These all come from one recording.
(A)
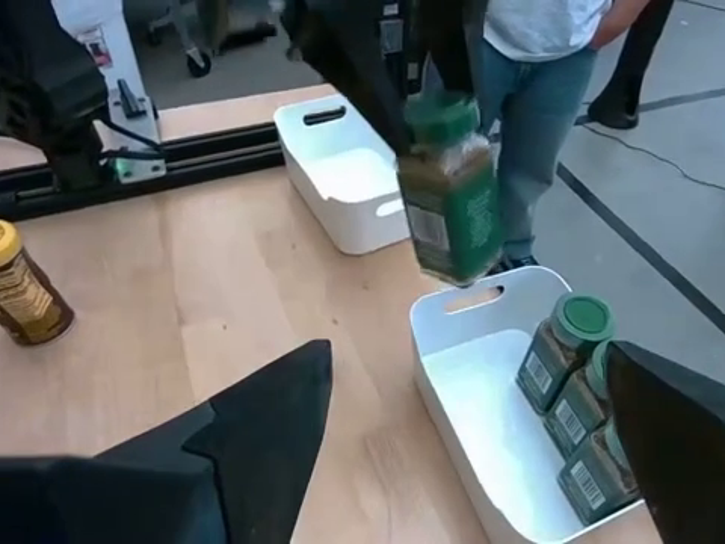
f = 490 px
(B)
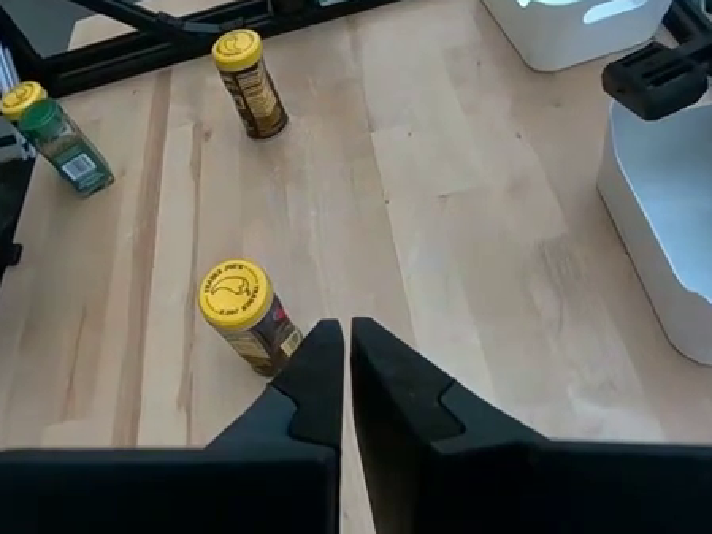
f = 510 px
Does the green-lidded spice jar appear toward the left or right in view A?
Right
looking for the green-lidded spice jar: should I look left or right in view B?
Left
